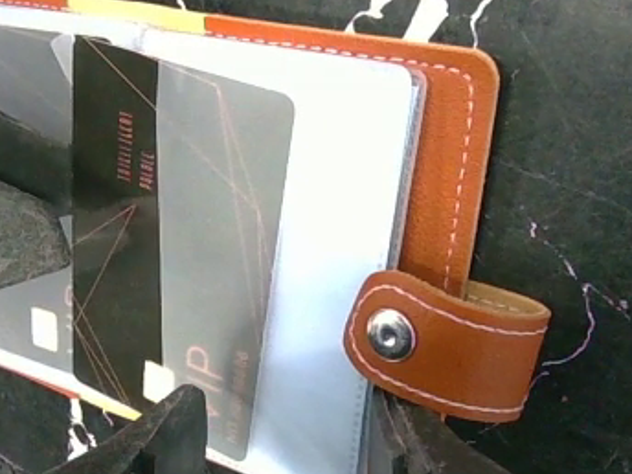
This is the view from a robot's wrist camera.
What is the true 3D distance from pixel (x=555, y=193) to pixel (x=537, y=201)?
0.3 cm
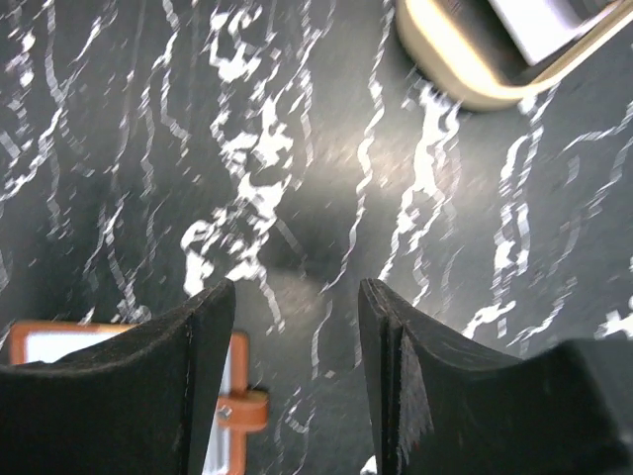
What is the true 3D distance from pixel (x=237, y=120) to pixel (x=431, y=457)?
22.0 cm
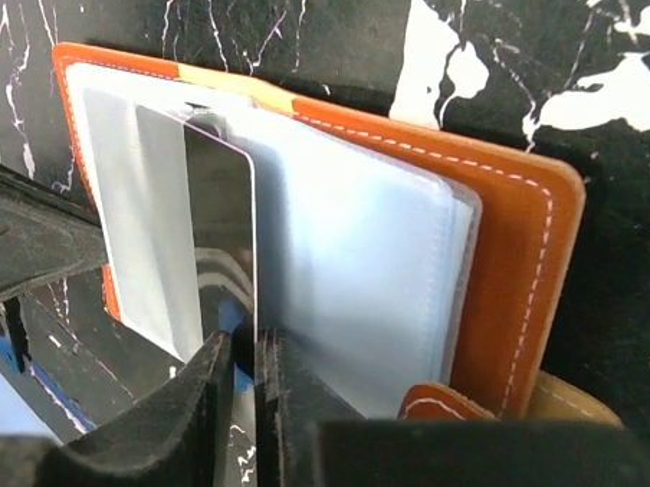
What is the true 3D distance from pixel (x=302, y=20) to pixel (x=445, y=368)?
7.5 cm
